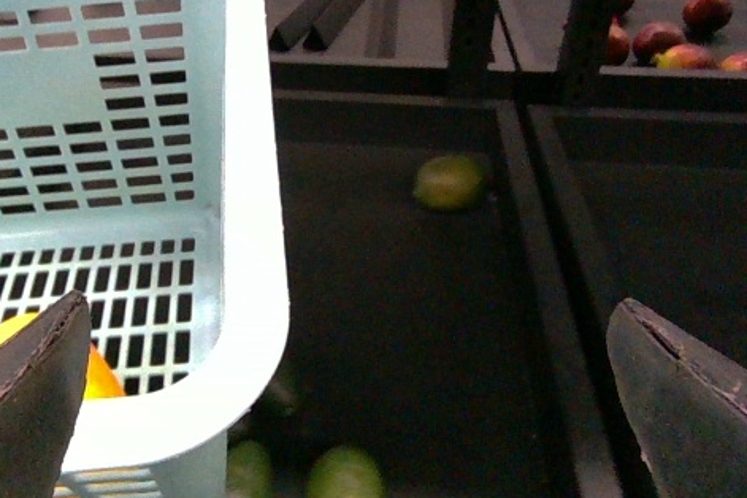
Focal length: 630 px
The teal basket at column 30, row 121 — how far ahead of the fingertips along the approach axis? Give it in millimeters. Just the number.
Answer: 274
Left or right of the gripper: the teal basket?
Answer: left
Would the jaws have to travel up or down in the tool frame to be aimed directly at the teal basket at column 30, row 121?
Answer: down
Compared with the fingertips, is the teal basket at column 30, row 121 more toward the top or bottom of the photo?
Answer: top
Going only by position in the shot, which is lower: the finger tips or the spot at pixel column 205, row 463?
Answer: the spot at pixel column 205, row 463
